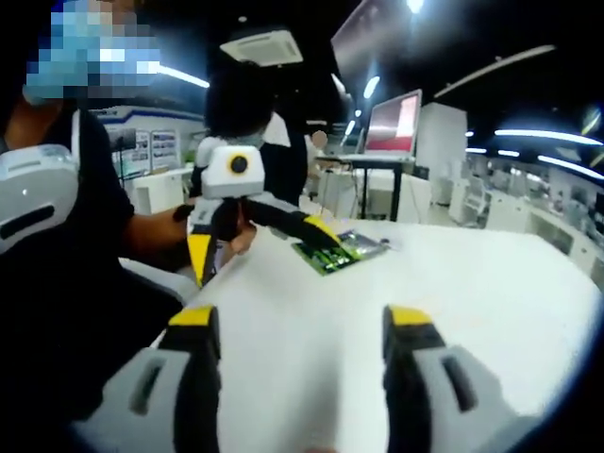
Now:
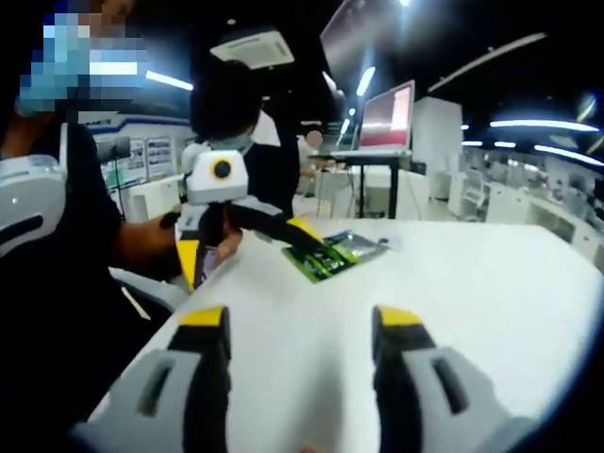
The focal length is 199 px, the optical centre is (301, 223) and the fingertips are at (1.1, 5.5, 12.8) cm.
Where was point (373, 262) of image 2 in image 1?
[375, 261]
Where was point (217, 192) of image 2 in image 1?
[233, 188]
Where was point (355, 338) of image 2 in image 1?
[356, 337]
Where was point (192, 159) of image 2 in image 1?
[207, 153]
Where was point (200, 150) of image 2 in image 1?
[216, 145]
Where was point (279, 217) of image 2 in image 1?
[296, 214]
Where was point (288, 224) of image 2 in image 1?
[305, 221]
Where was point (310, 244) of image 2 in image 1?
[321, 241]
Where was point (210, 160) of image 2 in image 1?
[227, 155]
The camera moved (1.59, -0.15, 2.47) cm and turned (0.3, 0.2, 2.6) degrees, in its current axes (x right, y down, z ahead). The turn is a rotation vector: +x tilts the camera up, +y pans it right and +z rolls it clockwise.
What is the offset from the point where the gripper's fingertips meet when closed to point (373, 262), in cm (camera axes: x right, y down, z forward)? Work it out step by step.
Match in image 1: (375, 261)
Lens distortion: small
Corrected for the turn = (375, 261) rotated by (-0.3, -0.2, -2.6) degrees = (376, 259)
Shift in x = 376 − 373 = 3 px, too small to triangulate
Estimated depth ≈ 30.7 cm
Right of the camera ≈ 11.8 cm
Down from the camera ≈ 6.5 cm
Offset = (right, down, depth) − fingertips = (11.8, 6.5, 30.7) − (1.1, 5.5, 12.8) = (10.7, 1.0, 17.9) cm
Would the fingertips close on that exact spot? no
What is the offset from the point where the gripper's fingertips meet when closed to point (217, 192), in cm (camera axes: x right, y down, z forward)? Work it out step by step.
Match in image 1: (233, 188)
Lens distortion: too large to triangulate
Estimated depth ≈ 23.1 cm
Right of the camera ≈ -10.5 cm
Down from the camera ≈ -3.8 cm
Offset = (right, down, depth) − fingertips = (-10.5, -3.8, 23.1) − (1.1, 5.5, 12.8) = (-11.6, -9.3, 10.3) cm
Would the fingertips close on that exact spot? no
